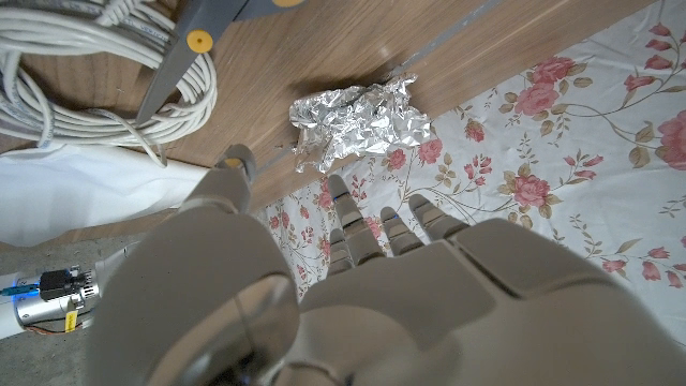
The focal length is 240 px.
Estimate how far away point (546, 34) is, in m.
0.35
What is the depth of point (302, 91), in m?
0.32
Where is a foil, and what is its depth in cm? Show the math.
Pixel: (359, 120)
Endpoints: (302, 138), (411, 106)
Size in pixels = √((411 - 302)² + (138 - 106)²) = 114 px
Real size ≈ 16.0 cm
Distance = focal length · real size / size in pixels = 240 · 16.0 / 114 = 33.7 cm
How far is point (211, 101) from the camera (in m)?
0.24
